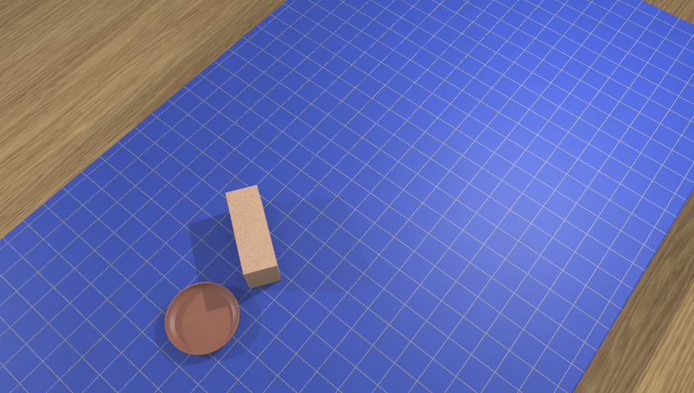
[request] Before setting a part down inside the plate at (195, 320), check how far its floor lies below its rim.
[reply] ~1.4 cm
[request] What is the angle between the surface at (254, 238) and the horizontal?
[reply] ~0°
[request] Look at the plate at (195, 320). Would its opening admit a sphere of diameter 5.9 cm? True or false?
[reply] true
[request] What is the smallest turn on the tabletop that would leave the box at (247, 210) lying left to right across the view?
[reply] ~74°
